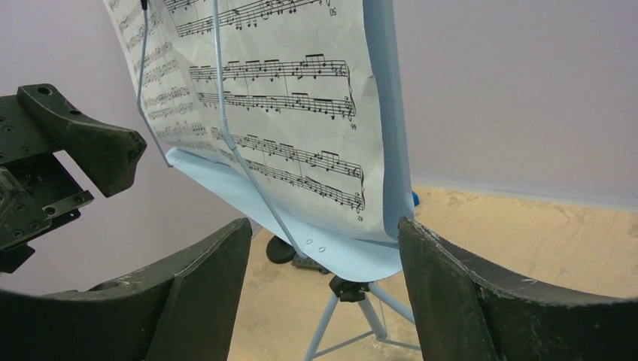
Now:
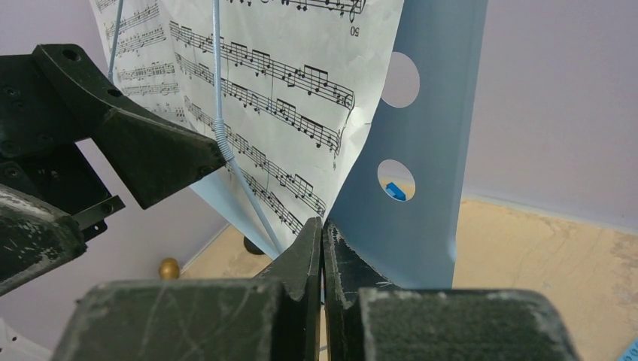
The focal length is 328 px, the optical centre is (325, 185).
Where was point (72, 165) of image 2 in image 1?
moved
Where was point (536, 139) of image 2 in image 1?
[538, 129]
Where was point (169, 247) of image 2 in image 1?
hidden
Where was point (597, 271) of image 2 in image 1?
[615, 253]
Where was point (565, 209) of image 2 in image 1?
[578, 195]
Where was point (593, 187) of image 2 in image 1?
[602, 171]
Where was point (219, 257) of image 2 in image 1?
hidden
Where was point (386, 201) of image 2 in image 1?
moved
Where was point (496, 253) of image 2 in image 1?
[511, 243]
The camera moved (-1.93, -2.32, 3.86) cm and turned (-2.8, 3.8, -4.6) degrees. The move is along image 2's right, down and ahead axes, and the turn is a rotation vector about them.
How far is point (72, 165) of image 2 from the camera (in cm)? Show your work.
In image 1: it moved, so can't triangulate
Depth: about 17.7 cm
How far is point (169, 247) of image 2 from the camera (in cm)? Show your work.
In image 1: hidden, so can't triangulate
Depth: about 87.4 cm
